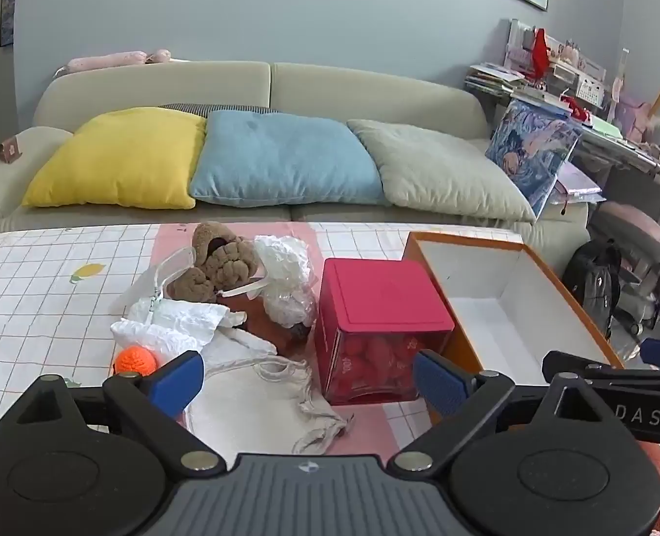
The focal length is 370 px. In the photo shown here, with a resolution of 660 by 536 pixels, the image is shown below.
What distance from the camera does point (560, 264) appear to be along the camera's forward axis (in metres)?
1.010

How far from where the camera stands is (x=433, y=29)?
139.0 centimetres

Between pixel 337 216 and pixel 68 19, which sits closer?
pixel 337 216

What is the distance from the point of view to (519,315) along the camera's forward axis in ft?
1.750

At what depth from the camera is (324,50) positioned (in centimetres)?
136.7

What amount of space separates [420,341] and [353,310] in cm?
7.7

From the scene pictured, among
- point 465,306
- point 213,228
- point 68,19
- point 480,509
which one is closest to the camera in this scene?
point 480,509

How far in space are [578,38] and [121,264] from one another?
98.65 inches

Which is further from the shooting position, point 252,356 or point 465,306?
point 465,306

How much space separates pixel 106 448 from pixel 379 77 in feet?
5.151

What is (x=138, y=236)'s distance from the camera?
1.984ft

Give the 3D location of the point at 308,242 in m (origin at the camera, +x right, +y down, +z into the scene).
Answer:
(-0.039, -0.046, 0.655)

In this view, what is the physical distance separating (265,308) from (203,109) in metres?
0.872

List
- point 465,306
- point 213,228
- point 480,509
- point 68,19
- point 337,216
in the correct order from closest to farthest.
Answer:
point 480,509, point 213,228, point 465,306, point 337,216, point 68,19

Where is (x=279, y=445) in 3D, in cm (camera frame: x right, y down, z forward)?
(-4.8, 17.4, 32.6)

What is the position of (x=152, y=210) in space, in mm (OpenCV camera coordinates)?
(-373, -122, 696)

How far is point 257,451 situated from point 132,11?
5.386ft

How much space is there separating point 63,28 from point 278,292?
1.652 m

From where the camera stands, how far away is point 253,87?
4.053ft

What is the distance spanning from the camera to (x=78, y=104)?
3.495 feet

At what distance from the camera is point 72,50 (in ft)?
3.533

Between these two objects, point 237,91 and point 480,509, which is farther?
point 237,91

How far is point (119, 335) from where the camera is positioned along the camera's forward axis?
1.099ft
